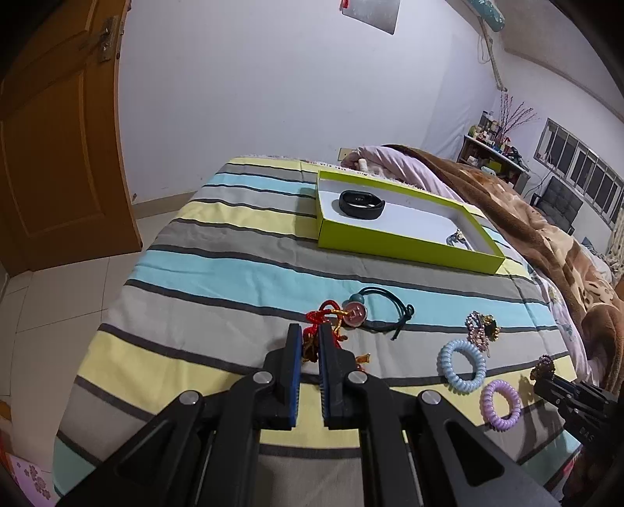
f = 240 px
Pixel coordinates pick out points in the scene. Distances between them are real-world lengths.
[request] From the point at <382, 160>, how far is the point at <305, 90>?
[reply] 731 mm.
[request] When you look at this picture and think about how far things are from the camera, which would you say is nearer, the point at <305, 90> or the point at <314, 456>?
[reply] The point at <314, 456>.
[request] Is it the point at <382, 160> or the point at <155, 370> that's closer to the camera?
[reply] The point at <155, 370>.
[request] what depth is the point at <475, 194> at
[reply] 614 mm.
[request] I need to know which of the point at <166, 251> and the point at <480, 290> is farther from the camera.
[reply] The point at <480, 290>.
